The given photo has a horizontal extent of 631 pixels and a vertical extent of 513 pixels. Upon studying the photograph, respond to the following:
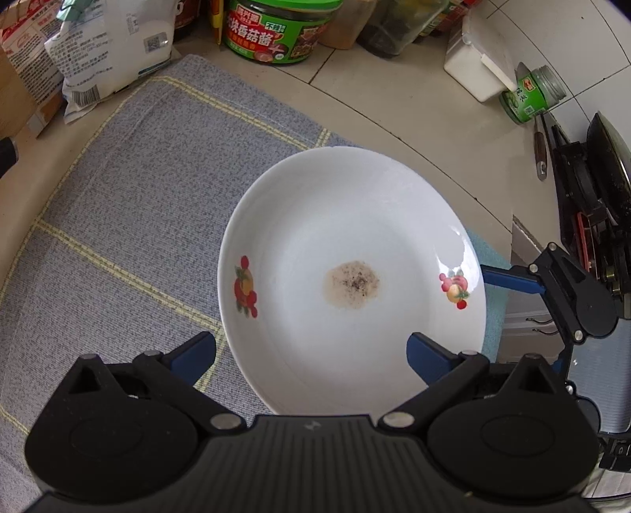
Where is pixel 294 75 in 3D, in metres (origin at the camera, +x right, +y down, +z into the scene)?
(-0.017, -0.177, 0.235)

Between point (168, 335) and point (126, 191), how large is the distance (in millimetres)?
100

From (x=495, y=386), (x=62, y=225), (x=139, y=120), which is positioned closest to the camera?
(x=495, y=386)

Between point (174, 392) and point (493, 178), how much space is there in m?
0.39

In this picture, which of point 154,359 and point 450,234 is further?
point 450,234

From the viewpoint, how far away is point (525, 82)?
326 millimetres

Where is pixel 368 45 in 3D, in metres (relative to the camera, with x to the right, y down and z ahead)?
(0.066, -0.259, 0.274)

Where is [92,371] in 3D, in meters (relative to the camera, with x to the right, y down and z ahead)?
(-0.070, 0.034, 0.069)

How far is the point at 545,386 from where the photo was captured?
0.06 meters

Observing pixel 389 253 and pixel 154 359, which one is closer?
pixel 154 359

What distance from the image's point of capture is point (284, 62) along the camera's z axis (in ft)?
0.74

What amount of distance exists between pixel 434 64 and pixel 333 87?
0.709ft

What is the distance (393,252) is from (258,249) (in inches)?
3.72

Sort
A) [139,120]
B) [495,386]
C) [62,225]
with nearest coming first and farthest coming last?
[495,386] < [62,225] < [139,120]

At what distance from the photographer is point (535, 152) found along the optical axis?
40.0 centimetres

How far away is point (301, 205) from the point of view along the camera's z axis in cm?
16.8

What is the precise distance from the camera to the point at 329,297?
18.6 cm

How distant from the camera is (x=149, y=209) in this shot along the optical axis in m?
0.17

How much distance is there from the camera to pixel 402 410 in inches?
2.47

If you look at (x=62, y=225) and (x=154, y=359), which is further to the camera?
(x=62, y=225)

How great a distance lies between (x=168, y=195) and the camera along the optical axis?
0.18 meters

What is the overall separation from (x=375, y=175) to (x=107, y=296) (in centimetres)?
18.8

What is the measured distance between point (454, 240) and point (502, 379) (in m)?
0.13
